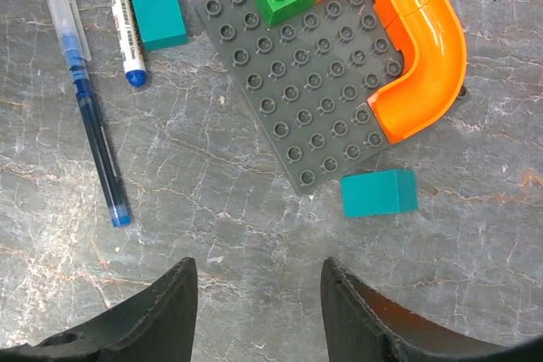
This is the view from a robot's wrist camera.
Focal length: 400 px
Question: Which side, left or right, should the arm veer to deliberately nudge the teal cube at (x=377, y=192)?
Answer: right

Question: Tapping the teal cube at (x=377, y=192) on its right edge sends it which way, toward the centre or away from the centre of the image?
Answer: toward the centre

